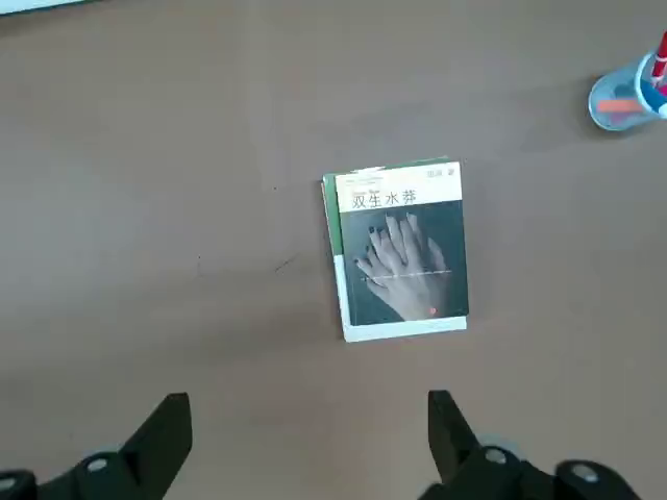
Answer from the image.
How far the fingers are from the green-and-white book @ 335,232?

Approx. 41.8 cm

